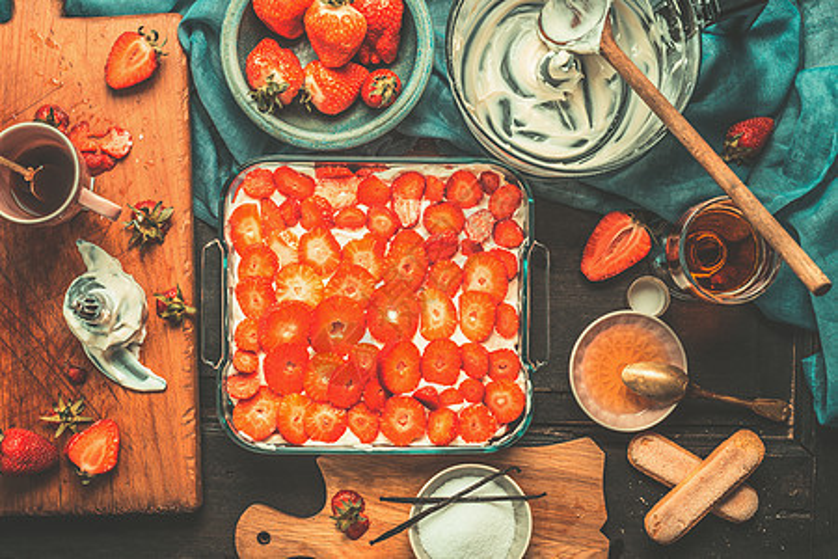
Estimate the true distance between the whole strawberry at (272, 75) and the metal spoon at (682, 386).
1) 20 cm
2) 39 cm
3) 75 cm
2
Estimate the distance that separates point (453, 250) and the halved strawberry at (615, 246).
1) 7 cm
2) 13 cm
2
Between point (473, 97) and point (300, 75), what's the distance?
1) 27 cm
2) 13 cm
2
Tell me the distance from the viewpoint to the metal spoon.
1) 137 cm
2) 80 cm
2
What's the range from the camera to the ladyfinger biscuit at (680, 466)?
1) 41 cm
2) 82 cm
2
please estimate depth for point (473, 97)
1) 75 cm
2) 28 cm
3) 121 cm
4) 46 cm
1
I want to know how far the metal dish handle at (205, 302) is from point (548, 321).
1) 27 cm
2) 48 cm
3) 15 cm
1
